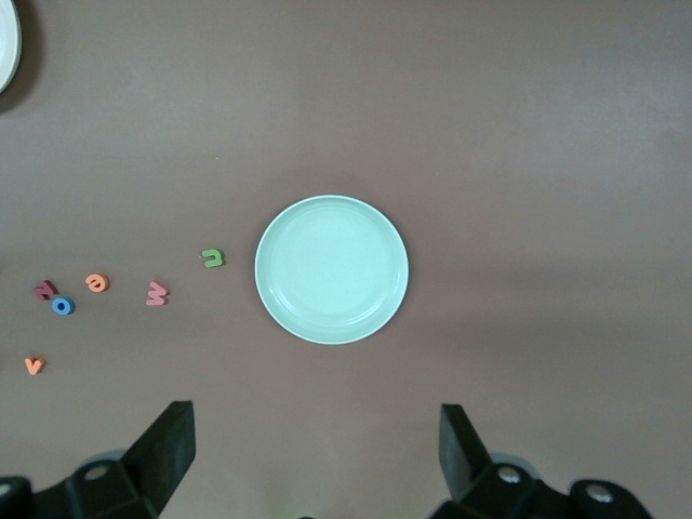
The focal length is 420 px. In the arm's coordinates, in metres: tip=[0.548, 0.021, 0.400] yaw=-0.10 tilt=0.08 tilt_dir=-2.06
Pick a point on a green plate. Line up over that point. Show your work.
Green plate: at (330, 262)
Where the gripper would land: (346, 249)
Gap right in the image ≈ -0.022 m
Gap up in the image ≈ -0.017 m
Image right, in the arm's axes = (cos(yaw), sin(yaw)) = (cos(-0.10), sin(-0.10)) = (0.995, -0.100)
Image up, in the arm's axes = (-sin(yaw), cos(yaw)) = (0.100, 0.995)
Move = gap right · image right + gap up · image up = -0.022 · (0.995, -0.100) + (-0.017) · (0.100, 0.995) = (-0.024, -0.015) m
Target = tip + move = (0.548, 0.021) + (-0.024, -0.015) = (0.524, 0.006) m
Length of the move = √((-0.024)² + (-0.015)²) = 0.028 m
Lined up before the move (within 0.02 m)? 0.028 ≥ 0.02, so no
